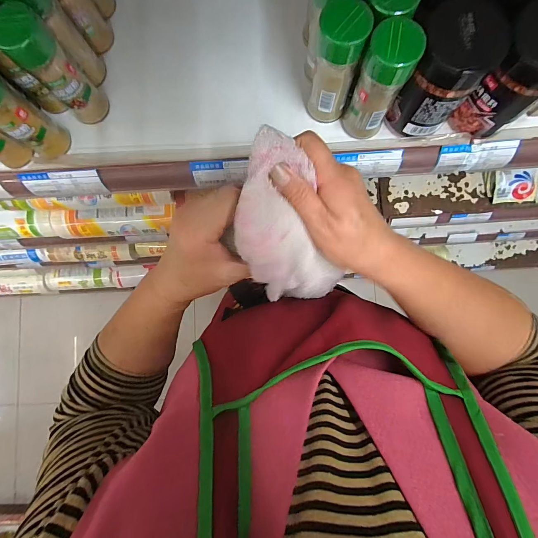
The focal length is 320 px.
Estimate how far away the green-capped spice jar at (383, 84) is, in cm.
28.7
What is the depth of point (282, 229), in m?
0.225
